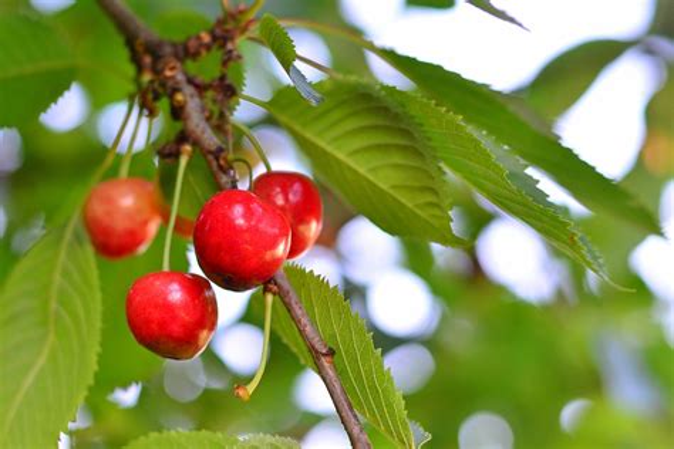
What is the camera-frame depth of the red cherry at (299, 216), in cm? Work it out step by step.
Opposite edges: (269, 170), (310, 249)
Actual size across the line of sight ≈ 2.1 cm
Size in the image = √((310 - 269)² + (249 - 170)²) = 89 px
Focal length ≈ 3670 px
Distance from the camera = focal length × actual size / size in the image = 3670 × 2.1 / 89 = 86.6 cm
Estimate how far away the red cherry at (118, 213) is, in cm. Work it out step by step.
Opposite edges: (121, 177), (121, 259)
Actual size across the line of sight ≈ 2.0 cm
Size in the image = 259 - 177 = 82 px
Distance from the camera = focal length × actual size / size in the image = 3670 × 2.0 / 82 = 89.5 cm
